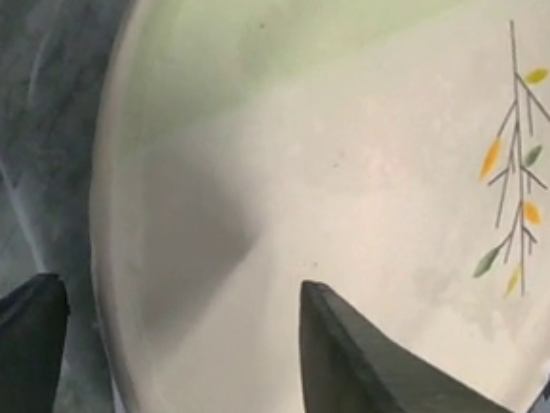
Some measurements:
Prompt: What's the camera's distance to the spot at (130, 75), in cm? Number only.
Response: 13.5

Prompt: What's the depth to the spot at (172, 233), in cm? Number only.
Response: 15.8

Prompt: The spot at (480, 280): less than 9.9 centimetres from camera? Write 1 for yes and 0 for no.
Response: 0

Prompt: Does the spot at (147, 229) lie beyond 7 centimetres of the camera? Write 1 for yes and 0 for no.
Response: 1

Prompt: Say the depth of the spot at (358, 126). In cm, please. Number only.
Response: 19.2

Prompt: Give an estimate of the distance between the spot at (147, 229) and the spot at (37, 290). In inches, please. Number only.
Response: 1.1

